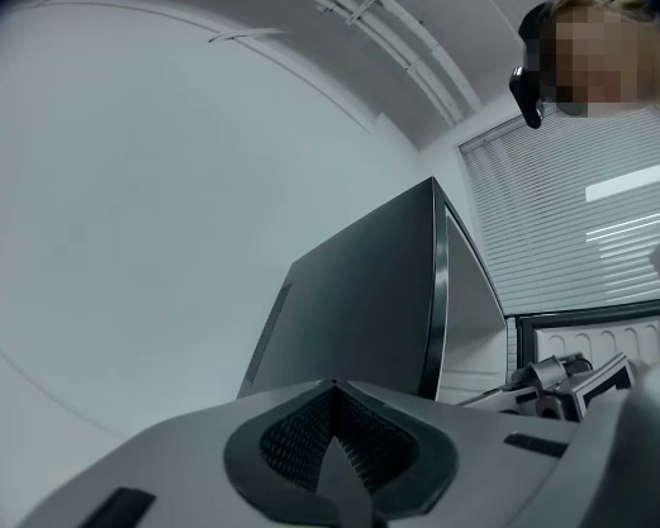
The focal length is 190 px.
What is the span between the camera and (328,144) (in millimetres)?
696

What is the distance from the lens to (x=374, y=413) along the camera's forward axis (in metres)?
0.07

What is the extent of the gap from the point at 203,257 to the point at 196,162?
9.89 inches

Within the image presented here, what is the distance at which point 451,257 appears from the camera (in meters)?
0.22

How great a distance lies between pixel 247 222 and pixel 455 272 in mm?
426

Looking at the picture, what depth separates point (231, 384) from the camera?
0.30 m

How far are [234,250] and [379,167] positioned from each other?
76.3cm

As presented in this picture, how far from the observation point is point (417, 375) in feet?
0.30

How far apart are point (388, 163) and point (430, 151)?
568mm

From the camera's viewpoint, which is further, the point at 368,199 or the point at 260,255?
the point at 368,199

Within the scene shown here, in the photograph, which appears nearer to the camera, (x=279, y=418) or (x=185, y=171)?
(x=279, y=418)

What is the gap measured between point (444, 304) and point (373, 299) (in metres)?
0.06

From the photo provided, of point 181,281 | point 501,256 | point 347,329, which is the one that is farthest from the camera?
point 501,256

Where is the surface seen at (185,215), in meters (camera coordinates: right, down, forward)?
(-0.306, -0.109, 0.352)

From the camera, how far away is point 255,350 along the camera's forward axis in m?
0.34

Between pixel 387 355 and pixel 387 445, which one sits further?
pixel 387 355

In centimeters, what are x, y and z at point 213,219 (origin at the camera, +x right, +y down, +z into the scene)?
(-25.5, -10.2, 38.5)

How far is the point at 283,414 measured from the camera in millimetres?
61

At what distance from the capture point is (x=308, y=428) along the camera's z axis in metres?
0.07

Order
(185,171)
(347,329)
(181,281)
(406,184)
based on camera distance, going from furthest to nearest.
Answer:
(406,184) → (185,171) → (181,281) → (347,329)

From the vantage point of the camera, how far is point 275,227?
1.520 ft

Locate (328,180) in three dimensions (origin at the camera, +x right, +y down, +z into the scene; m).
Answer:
(-0.004, -0.282, 0.626)
